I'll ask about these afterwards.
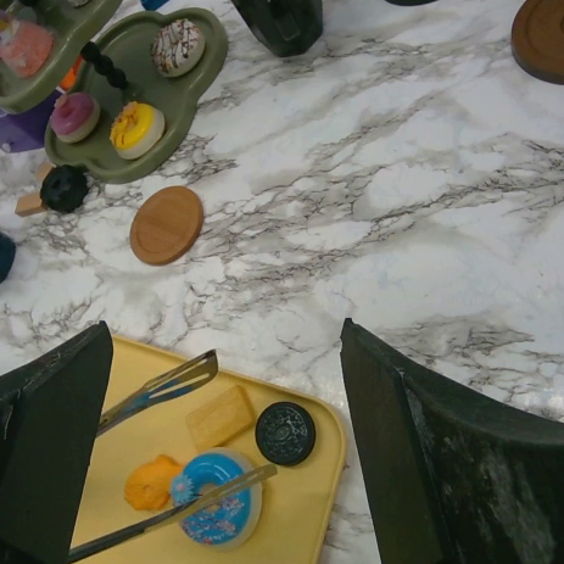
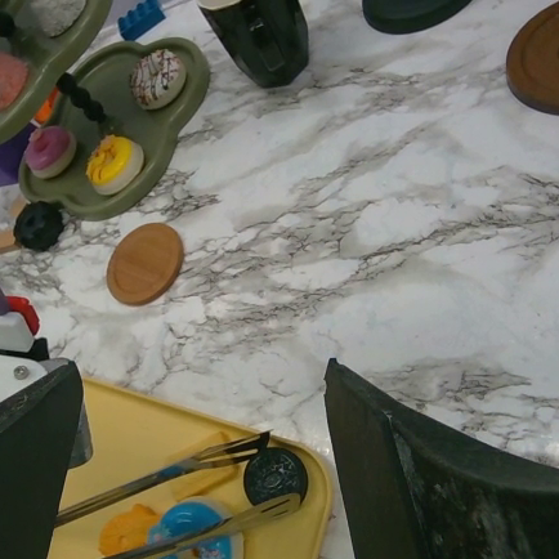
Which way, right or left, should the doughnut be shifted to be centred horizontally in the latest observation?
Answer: Right
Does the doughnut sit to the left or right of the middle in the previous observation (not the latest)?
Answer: Left
